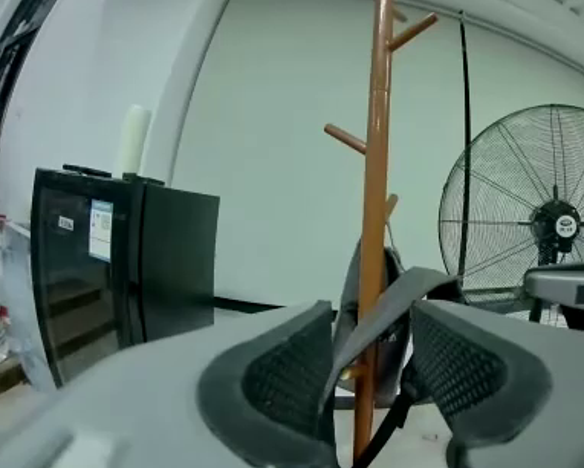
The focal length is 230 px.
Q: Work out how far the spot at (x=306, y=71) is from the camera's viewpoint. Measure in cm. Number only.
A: 115.0
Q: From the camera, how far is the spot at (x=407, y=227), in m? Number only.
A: 1.138
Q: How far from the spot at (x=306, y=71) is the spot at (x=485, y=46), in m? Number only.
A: 1.342
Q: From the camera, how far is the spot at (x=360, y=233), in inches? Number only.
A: 46.7
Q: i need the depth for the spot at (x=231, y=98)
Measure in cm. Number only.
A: 123.3
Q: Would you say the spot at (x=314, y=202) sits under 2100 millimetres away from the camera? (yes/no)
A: yes
